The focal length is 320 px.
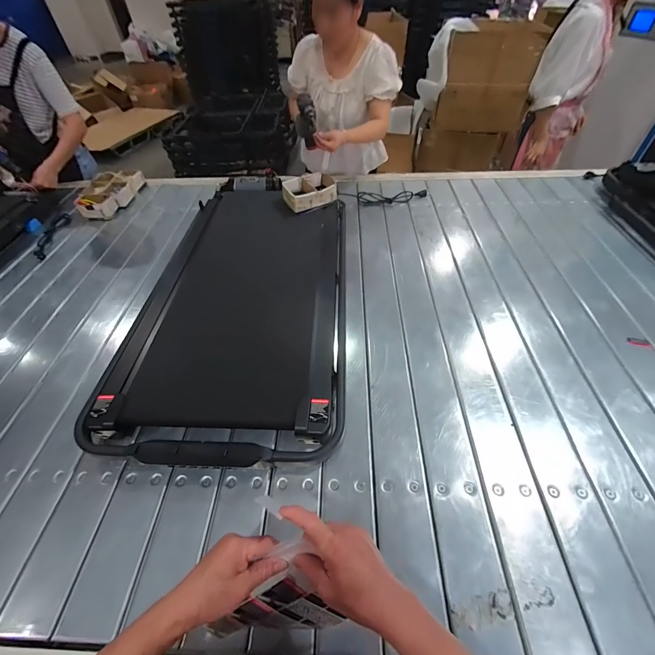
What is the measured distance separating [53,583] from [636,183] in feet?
6.50

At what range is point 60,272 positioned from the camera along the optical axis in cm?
111.5

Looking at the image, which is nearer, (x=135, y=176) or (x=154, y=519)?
(x=154, y=519)

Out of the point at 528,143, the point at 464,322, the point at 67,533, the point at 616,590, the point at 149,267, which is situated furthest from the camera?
the point at 528,143

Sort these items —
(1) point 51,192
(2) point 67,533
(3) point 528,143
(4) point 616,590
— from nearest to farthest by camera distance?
(4) point 616,590, (2) point 67,533, (1) point 51,192, (3) point 528,143

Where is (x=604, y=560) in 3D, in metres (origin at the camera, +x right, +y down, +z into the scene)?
(0.456, 0.383, 0.524)

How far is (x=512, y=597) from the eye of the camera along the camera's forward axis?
0.49 metres

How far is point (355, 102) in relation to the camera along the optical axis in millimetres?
1311

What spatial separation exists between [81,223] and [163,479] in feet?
4.03

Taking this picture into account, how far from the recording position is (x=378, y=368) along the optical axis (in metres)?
0.79

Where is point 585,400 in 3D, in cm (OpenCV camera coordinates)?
(58.7, 16.7, 72.6)

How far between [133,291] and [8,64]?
1.21m

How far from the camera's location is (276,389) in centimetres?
73.9

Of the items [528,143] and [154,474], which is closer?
[154,474]

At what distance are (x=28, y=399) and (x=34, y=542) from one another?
0.35 metres

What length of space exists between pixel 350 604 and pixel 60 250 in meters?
1.50

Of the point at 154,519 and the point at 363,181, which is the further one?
the point at 363,181

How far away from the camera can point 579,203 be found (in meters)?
1.29

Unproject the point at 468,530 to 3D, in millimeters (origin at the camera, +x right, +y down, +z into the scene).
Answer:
(244, 351, 551)

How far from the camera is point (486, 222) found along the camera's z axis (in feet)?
3.93

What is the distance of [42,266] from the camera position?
1142 millimetres

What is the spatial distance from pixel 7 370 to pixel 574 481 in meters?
1.33

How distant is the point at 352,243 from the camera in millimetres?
1144
